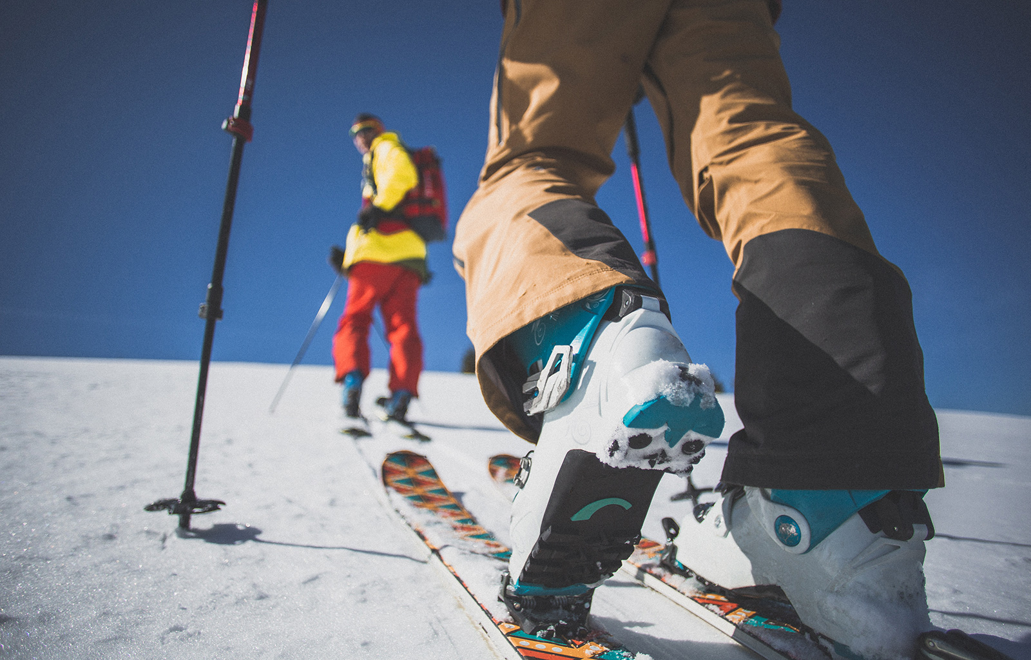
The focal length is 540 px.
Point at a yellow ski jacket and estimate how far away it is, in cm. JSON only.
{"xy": [386, 197], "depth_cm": 299.3}
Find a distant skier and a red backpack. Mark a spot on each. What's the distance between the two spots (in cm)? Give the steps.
Distant skier: at (381, 273), depth ≈ 301.0 cm
Red backpack: at (427, 197), depth ≈ 318.6 cm
Offset in the image plane ≈ 51.9 cm
Depth offset = 318.6 − 301.0 = 17.6 cm
Straight-line distance = √(offset in the image plane² + depth offset²) = √(51.9² + 17.6²) = 54.8 cm
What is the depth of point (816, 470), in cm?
96.6
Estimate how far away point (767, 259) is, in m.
1.03
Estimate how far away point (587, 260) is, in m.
1.01
